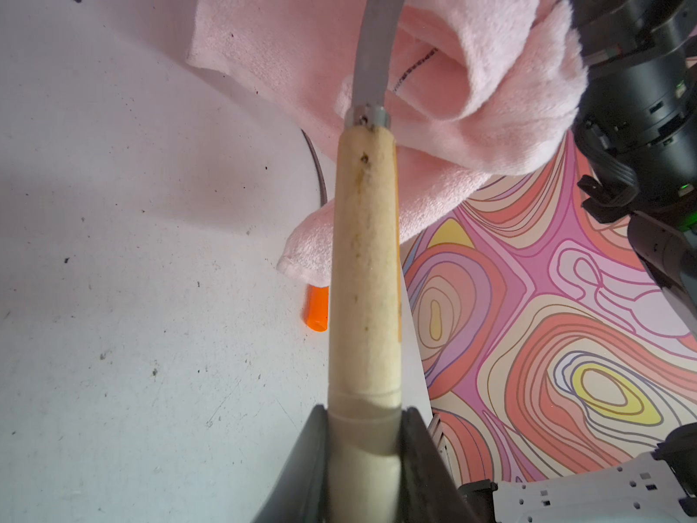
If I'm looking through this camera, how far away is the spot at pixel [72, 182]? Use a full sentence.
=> In camera coordinates, the spot at pixel [72, 182] has a depth of 7.1 inches.
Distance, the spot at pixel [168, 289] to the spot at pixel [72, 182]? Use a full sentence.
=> The distance of the spot at pixel [168, 289] from the spot at pixel [72, 182] is about 3.2 inches.
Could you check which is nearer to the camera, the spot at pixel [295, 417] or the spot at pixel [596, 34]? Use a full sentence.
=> In this photo, of the spot at pixel [295, 417] and the spot at pixel [596, 34], the one closer to the camera is the spot at pixel [596, 34].
